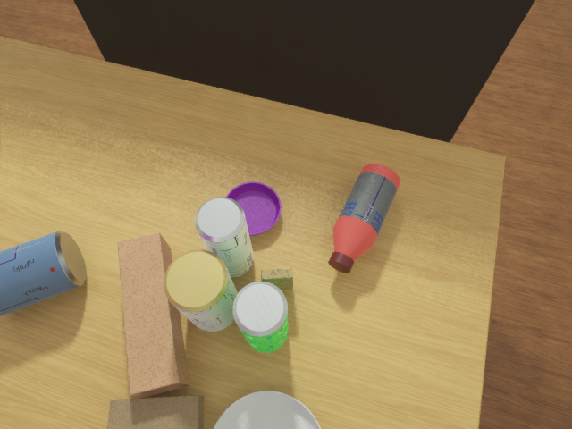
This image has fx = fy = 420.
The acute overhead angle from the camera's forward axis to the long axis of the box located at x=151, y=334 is 13°.
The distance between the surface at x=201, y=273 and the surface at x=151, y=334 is 10.5 centimetres.
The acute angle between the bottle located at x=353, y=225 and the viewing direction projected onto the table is 27°.
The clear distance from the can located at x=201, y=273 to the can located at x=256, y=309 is 1.5 centimetres.
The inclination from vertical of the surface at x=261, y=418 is 90°.
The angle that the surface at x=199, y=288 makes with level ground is 0°.
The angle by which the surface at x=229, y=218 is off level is 0°.
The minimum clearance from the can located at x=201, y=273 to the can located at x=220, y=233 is 0.7 centimetres.
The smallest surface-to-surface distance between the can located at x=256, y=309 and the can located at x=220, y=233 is 5.2 centimetres.
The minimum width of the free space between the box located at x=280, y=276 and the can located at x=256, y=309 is 2.4 centimetres.
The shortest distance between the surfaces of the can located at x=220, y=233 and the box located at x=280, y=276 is 2.4 centimetres.
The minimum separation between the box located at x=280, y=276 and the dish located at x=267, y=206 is 6.1 centimetres.
